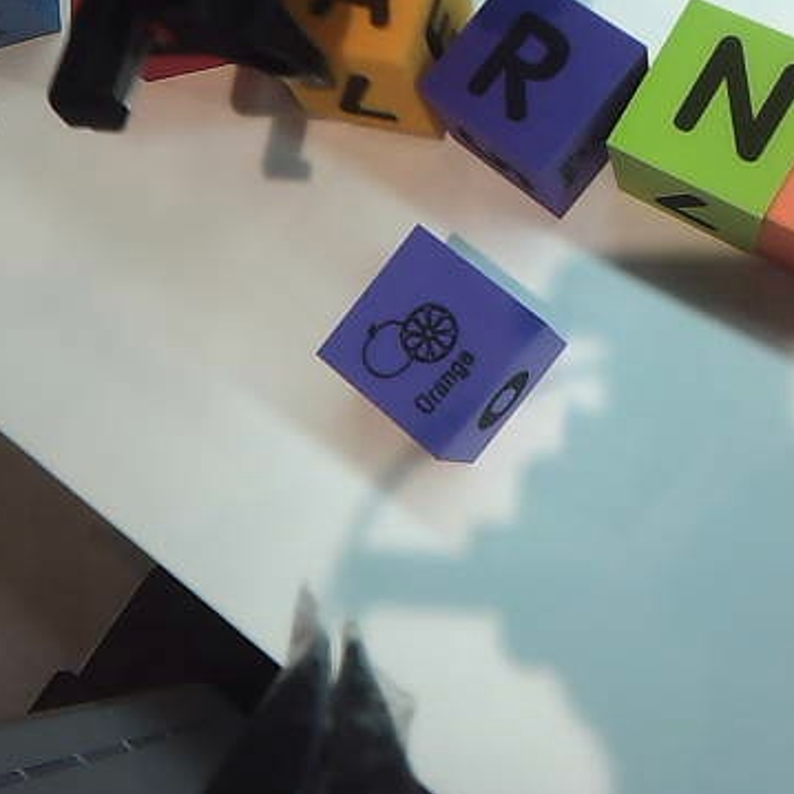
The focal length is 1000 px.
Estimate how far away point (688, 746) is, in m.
0.316
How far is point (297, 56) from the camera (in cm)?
30.3
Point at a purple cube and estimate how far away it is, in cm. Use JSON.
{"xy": [538, 76], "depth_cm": 31.3}
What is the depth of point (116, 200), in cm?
40.5
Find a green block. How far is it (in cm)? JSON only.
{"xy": [711, 138], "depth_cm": 29.6}
